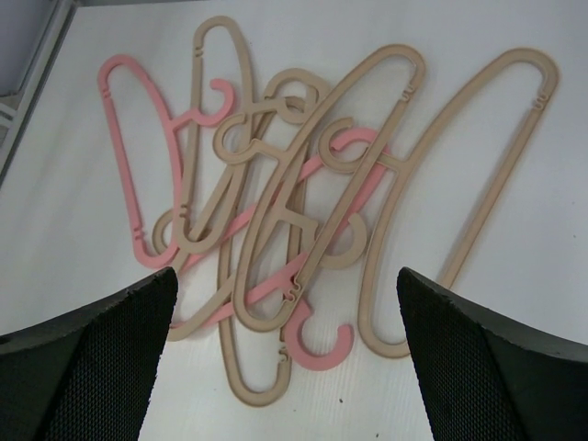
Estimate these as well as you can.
Along the tool axis, the beige hook at pixel [258, 224] sits beyond the tool tip by 21.7 cm.
Relative to my fingers, the beige hook at pixel [258, 224] is on my left.
